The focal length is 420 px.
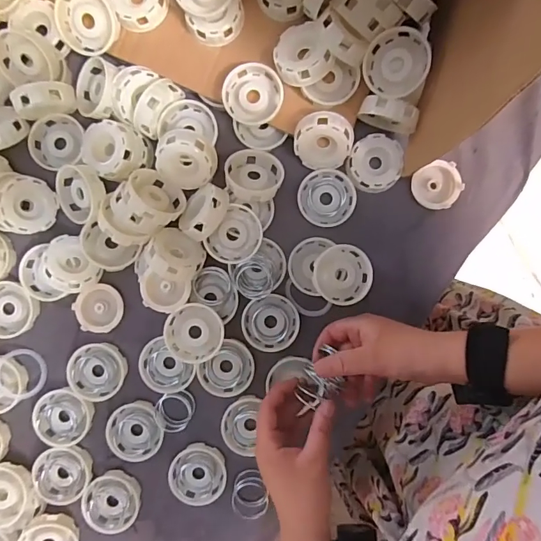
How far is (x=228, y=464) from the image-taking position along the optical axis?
0.469 metres

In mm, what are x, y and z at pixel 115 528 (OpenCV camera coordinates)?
(-167, 277, 455)

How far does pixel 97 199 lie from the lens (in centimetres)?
43.2

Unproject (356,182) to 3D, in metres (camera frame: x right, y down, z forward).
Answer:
(0.092, -0.095, 0.452)

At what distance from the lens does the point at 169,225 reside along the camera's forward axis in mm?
441

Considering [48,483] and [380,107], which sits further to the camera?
[48,483]

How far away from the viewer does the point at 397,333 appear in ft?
1.160

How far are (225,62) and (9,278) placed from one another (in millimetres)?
336

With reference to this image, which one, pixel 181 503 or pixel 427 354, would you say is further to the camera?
pixel 181 503

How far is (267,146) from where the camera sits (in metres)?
0.457

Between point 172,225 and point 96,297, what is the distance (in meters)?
0.120

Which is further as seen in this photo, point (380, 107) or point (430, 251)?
point (430, 251)

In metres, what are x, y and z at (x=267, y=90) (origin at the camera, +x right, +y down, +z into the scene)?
(-0.003, -0.189, 0.437)

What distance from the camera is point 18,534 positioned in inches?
17.68

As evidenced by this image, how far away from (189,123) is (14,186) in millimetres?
189

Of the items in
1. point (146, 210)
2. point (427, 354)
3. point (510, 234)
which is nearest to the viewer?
point (427, 354)

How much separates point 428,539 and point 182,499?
0.285 metres

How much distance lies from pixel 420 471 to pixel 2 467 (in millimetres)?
429

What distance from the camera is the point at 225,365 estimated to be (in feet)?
1.513

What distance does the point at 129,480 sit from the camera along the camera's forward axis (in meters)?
0.469

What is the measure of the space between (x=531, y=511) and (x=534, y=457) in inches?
1.37

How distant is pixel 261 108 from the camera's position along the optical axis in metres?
0.441

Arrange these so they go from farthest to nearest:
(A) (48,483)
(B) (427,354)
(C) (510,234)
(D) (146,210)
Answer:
(C) (510,234) > (A) (48,483) > (D) (146,210) > (B) (427,354)
